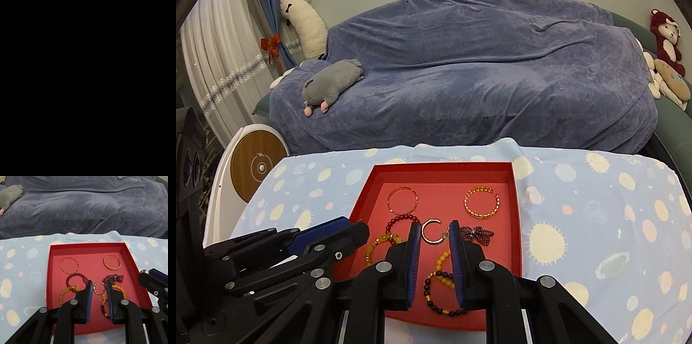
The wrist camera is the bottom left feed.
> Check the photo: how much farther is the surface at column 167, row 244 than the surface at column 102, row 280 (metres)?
0.137 m.
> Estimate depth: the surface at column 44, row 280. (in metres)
0.275 m.
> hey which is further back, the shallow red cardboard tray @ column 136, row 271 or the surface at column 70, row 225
The surface at column 70, row 225.
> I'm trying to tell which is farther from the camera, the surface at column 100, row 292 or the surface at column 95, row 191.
The surface at column 95, row 191.
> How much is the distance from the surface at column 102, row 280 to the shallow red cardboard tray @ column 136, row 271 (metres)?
0.102 m.
